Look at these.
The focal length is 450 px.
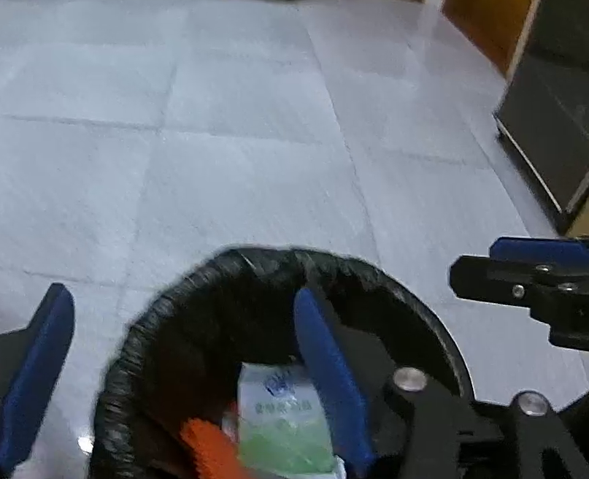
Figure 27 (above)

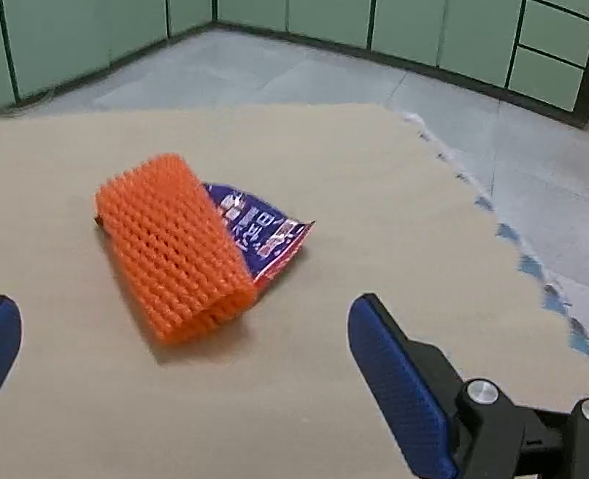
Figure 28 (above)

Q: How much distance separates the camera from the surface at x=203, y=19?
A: Approx. 2299 millimetres
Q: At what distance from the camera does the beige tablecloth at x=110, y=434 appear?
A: Approx. 191 millimetres
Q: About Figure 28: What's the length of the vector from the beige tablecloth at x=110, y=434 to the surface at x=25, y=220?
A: Approx. 190 millimetres
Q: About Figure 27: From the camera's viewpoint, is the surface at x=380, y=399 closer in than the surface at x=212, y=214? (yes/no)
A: Yes
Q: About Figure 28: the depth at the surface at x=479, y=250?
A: Approx. 320 millimetres
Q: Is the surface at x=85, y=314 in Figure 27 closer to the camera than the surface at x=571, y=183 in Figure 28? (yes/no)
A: Yes
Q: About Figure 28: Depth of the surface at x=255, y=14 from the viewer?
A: Approx. 2271 millimetres
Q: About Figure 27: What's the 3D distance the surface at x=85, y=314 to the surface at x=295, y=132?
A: Approx. 738 millimetres
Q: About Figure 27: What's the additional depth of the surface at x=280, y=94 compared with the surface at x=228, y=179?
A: Approx. 317 millimetres
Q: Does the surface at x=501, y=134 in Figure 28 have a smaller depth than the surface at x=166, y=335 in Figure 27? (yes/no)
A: No
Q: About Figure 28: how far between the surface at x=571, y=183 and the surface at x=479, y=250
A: Approx. 1495 millimetres
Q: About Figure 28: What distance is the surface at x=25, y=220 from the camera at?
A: Approx. 294 millimetres
